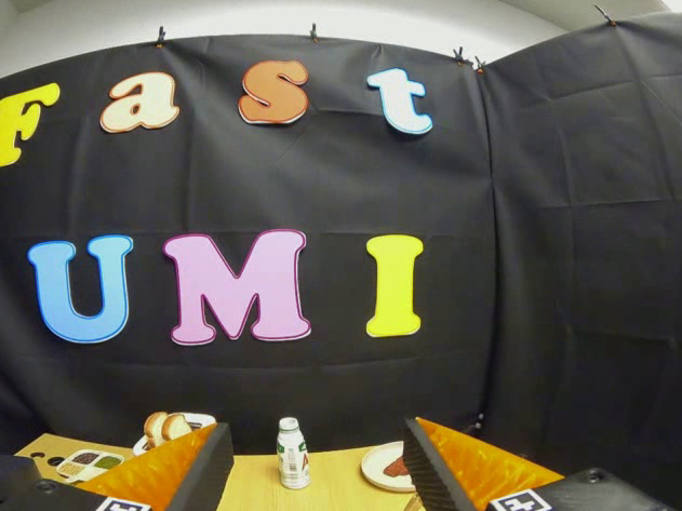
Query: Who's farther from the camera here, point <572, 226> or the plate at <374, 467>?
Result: point <572, 226>
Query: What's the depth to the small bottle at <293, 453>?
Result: about 22in
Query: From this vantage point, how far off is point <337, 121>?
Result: about 38in
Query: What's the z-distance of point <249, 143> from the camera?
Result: about 35in
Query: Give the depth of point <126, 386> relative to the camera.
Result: about 29in
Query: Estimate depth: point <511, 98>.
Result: about 42in
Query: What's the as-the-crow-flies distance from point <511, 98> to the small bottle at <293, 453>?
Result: about 55in
